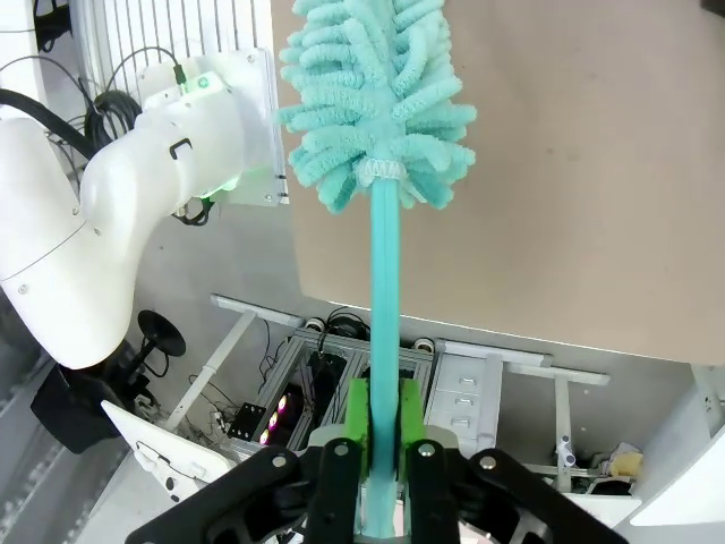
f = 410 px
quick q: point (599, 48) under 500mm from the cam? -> Yes.
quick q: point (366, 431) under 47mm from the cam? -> No.
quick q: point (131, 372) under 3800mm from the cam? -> Yes.
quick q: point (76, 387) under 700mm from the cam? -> No.
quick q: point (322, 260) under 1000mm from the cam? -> Yes.
